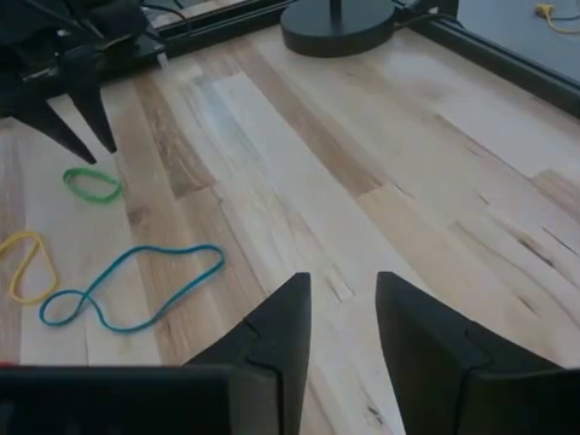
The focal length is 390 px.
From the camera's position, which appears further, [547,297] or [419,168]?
[419,168]

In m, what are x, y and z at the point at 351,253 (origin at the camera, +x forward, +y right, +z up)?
(0.287, 0.045, -0.026)

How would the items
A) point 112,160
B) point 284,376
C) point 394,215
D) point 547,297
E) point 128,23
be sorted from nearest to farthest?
1. point 284,376
2. point 547,297
3. point 394,215
4. point 128,23
5. point 112,160

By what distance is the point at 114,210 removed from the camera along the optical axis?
0.36m

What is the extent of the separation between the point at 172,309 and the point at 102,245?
9.8 centimetres

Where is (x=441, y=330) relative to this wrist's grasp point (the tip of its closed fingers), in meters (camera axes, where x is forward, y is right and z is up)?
(-0.038, 0.013, -0.002)

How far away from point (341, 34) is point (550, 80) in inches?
9.27

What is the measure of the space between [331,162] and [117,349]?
225mm

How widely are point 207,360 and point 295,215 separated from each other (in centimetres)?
26.1

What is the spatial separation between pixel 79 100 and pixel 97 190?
8.7cm

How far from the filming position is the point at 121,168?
1.306 ft

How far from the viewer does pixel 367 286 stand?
0.872 feet

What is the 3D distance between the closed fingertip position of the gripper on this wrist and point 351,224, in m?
0.20

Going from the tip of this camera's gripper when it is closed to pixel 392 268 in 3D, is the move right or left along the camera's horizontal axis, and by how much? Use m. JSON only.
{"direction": "right", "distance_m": 0.056}

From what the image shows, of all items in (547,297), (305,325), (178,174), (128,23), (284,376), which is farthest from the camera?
(178,174)

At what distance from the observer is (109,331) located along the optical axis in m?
0.27

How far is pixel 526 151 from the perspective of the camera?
330 mm

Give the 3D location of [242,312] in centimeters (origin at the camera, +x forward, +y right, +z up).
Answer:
(26.8, -3.2, -6.4)

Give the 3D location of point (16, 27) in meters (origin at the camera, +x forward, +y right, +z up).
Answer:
(0.278, -0.188, 0.131)

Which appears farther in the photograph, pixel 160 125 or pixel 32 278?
pixel 160 125

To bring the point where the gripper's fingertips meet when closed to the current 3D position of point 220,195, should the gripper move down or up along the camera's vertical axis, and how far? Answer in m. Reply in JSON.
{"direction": "up", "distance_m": 0.038}

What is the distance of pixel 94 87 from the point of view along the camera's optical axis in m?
0.33

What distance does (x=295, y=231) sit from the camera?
1.015ft

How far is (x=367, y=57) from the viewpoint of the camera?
48.1 centimetres

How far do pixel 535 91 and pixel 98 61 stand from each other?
1.325ft

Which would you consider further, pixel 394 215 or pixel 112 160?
pixel 112 160

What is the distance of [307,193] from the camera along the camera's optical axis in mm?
335
